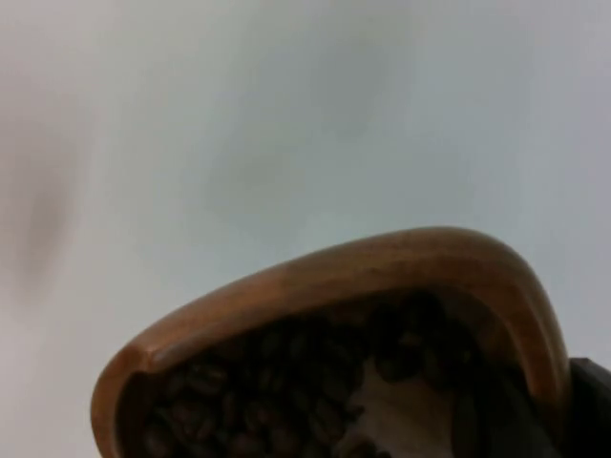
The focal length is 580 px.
1. How far does the surface at x=91, y=213 lie from the point of view of this shot in centimetres?
36.7 centimeters
2. How far away from the viewer does the surface at x=384, y=379 sit in centimetres?
13.5 centimeters
3. Find the depth of the surface at x=575, y=98. (in centimetres)
37.0 centimeters
4. Depth estimate for the surface at x=195, y=222, please. (in centimetres)
36.7 centimeters
5. whats closer to the camera the surface at x=265, y=416 or the surface at x=52, y=315
The surface at x=265, y=416
6. For this image, determine the depth of the surface at x=265, y=159. (in centimetres)
36.8 centimeters
